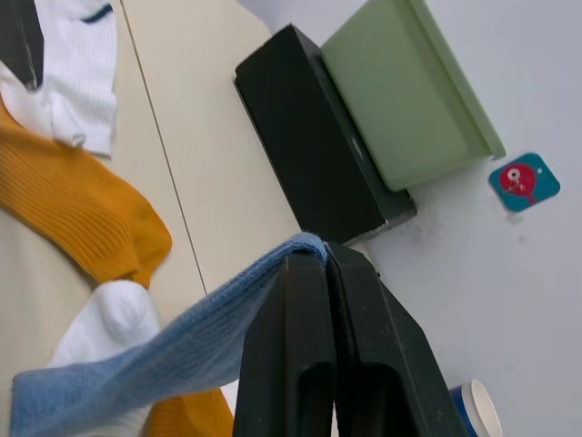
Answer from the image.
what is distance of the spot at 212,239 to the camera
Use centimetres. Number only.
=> 35.0
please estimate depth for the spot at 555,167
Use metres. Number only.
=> 0.513
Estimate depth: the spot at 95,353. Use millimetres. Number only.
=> 210
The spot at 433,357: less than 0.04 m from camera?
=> No
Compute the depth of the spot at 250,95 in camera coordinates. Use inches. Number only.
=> 20.6
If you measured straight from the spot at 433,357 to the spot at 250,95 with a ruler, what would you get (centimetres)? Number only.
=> 51.2
